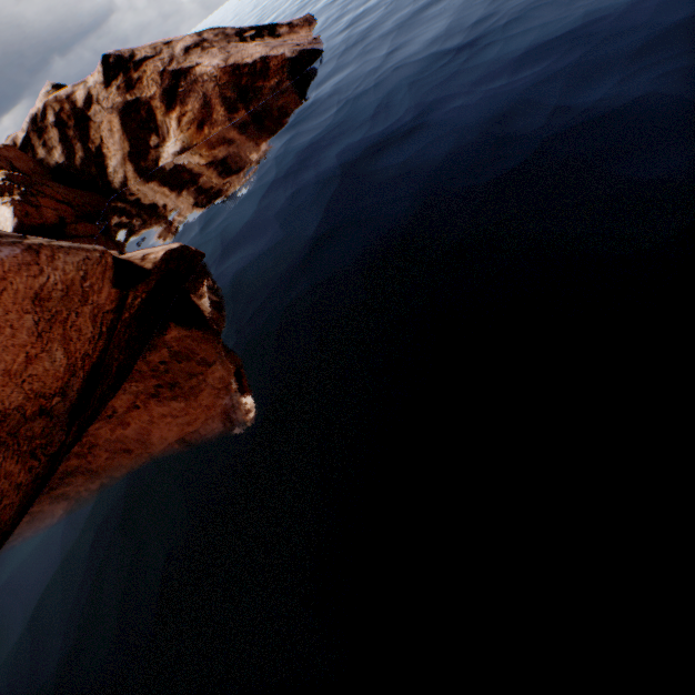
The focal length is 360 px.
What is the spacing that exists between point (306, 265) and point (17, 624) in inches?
600

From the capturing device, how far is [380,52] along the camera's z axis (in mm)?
27165

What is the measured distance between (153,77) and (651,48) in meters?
42.3

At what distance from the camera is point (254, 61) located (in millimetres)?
34300

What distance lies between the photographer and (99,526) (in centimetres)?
1164

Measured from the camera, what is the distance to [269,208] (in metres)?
20.1

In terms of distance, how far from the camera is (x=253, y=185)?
23223 mm

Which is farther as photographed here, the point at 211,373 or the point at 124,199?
the point at 124,199

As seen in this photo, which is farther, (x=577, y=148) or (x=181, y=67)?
(x=181, y=67)

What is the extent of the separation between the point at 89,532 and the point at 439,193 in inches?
674

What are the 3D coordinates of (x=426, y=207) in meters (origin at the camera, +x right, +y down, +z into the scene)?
(2.98, -5.29, 13.45)

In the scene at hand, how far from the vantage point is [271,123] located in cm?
2966

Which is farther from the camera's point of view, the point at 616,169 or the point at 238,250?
the point at 238,250

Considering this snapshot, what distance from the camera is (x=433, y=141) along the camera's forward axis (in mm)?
16034

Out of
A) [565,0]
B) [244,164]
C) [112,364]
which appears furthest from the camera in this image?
[244,164]

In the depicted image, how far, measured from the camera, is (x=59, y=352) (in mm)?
13297

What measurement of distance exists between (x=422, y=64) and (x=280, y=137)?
10770 millimetres

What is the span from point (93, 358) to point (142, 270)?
4451 mm

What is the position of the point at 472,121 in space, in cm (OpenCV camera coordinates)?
(538, -974, 1544)

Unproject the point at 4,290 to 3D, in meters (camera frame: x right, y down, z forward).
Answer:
(-11.20, -1.87, 11.60)

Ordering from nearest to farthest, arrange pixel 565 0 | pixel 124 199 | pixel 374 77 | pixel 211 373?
1. pixel 211 373
2. pixel 565 0
3. pixel 374 77
4. pixel 124 199

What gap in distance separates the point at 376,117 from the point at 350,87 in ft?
25.4

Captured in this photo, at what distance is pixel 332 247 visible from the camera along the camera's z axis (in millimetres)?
14875
